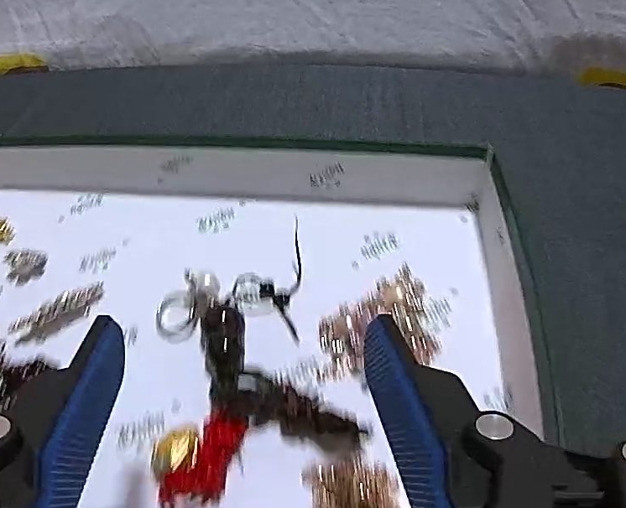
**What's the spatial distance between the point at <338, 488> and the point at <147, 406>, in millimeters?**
About 75 mm apart.

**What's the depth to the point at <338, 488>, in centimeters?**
I'd estimate 15.7 cm.

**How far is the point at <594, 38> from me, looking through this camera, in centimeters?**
Close to 37.4 cm.

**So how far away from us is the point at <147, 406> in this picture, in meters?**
It's roughly 0.179 m from the lens.

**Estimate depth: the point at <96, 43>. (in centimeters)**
Close to 42.1 cm.

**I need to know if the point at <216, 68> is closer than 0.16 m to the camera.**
Nope.

